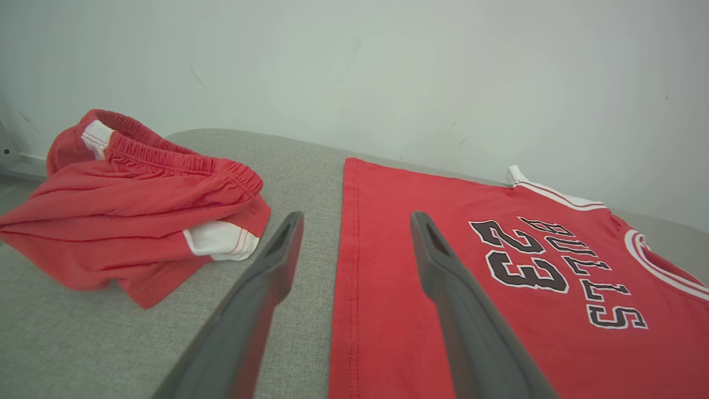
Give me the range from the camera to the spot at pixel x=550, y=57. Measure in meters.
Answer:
The camera is 0.488 m from the spot at pixel x=550, y=57.
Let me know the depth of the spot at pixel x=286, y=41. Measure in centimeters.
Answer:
The camera is 49.4 cm from the spot at pixel x=286, y=41.
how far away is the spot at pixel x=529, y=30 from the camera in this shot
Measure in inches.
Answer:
Looks like 18.5 in.
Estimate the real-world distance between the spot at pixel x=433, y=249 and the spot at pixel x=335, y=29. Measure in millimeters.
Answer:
507 mm or so.
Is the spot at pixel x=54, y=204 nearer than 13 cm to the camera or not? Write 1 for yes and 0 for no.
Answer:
0
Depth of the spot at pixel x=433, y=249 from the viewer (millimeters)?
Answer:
85 mm or so.
